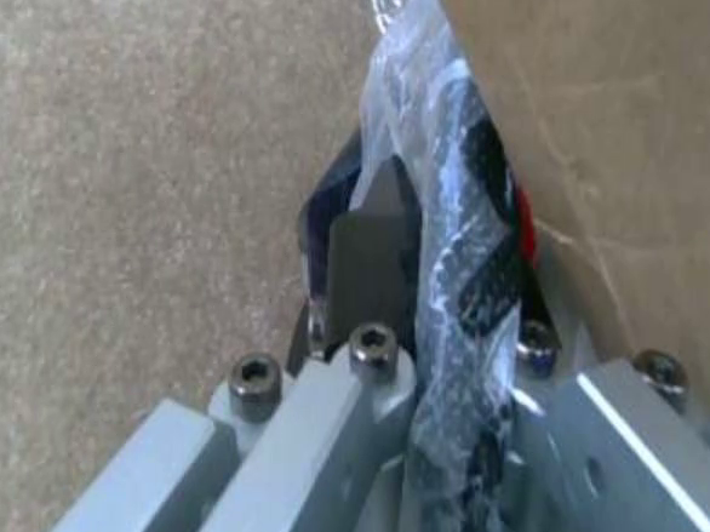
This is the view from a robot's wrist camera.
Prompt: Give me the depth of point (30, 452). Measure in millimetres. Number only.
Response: 348

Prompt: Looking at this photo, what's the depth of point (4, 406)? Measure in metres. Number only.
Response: 0.347

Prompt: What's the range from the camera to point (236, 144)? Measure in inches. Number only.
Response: 15.8

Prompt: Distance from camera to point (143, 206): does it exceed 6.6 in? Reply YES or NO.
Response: YES.

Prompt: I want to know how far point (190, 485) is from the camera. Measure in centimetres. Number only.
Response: 8.1

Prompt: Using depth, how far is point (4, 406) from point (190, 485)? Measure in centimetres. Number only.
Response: 32.6

